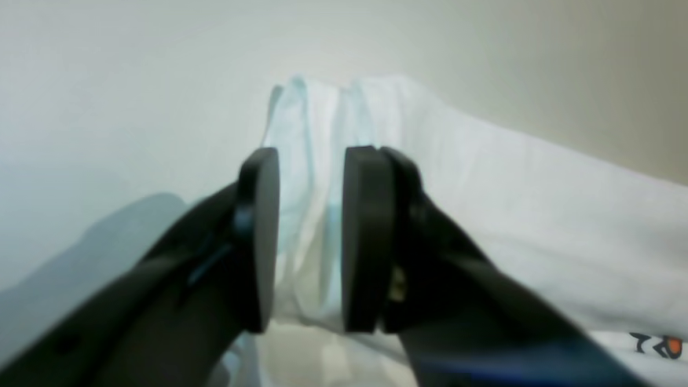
farther from viewpoint pixel x=444, y=77 vs pixel x=111, y=106: pixel x=444, y=77
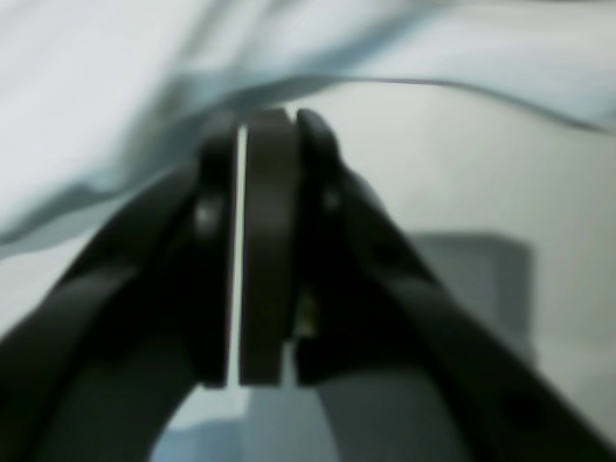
farther from viewpoint pixel x=548, y=161 vs pixel x=251, y=352: pixel x=548, y=161
